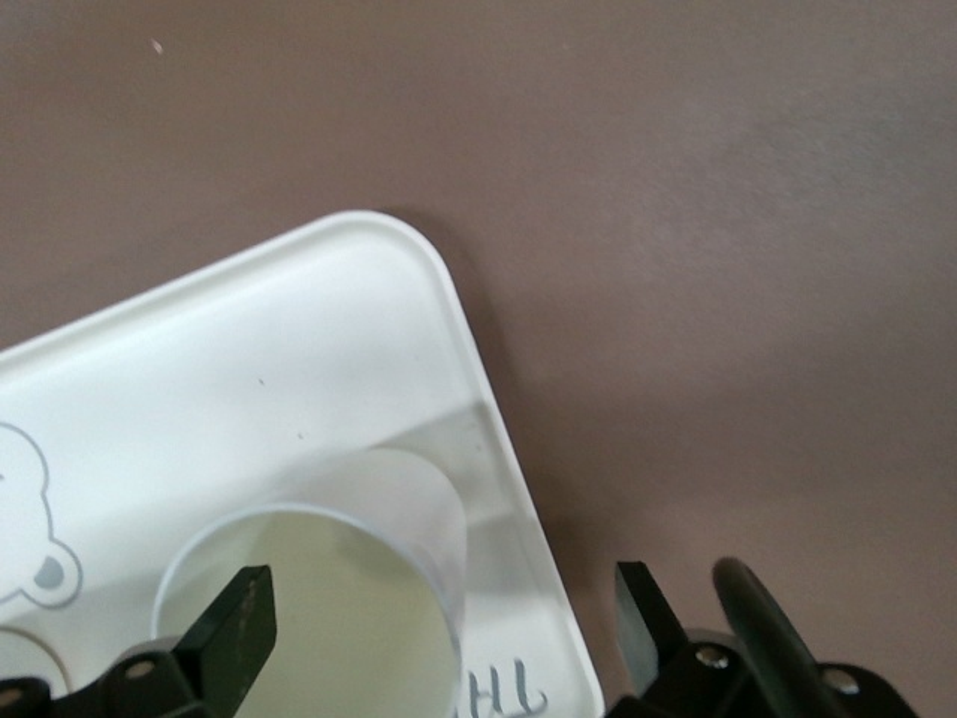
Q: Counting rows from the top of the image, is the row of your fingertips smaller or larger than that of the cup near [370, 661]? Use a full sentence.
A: The row number is smaller for the fingertips.
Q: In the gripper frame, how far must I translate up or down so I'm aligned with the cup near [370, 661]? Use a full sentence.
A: Viewed through the wrist-mounted camera, the cup near [370, 661] is displaced vertically from the gripper's boresight by 4 cm down.
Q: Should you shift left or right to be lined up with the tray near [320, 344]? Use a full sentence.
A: To reach the tray, the hand has to go left.
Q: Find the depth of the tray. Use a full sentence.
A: By my estimate, the tray is 21 cm from the camera.
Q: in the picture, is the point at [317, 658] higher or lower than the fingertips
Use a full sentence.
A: The point at [317, 658] is lower in the picture.
